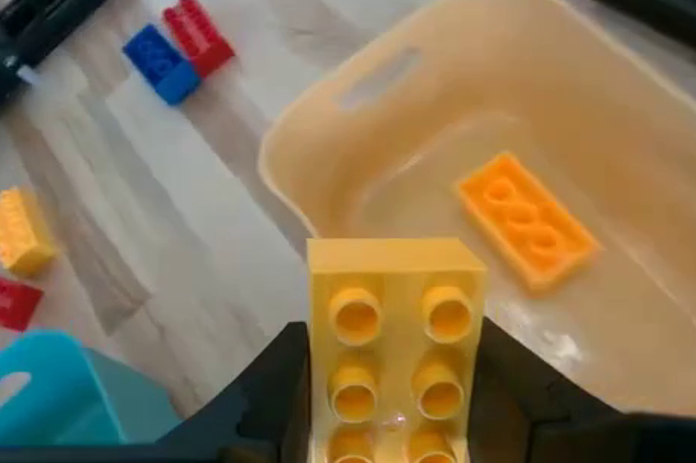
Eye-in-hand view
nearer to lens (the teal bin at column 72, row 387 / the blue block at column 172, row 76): The teal bin
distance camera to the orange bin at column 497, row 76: 10 inches
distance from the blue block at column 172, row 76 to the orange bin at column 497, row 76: 9 inches
